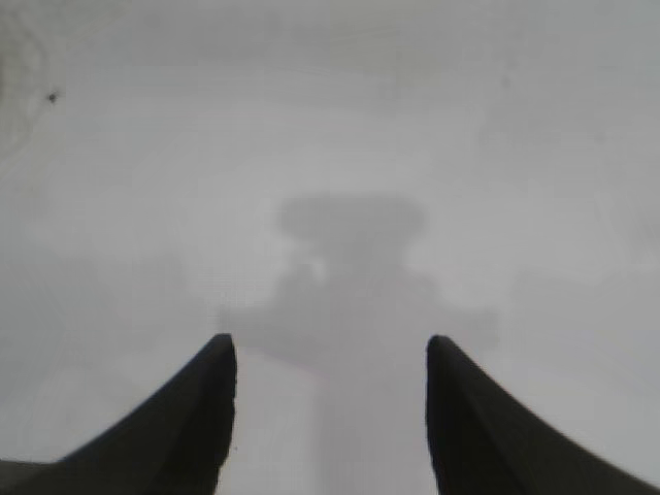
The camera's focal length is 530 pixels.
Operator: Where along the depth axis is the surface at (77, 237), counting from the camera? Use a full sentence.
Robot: The z-distance from the camera to the surface at (77, 237) is 315 mm.
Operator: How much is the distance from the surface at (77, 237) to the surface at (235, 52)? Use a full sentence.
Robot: A straight line from the surface at (77, 237) to the surface at (235, 52) would be 143 mm long.
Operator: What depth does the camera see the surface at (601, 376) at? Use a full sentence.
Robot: The z-distance from the camera to the surface at (601, 376) is 303 mm.
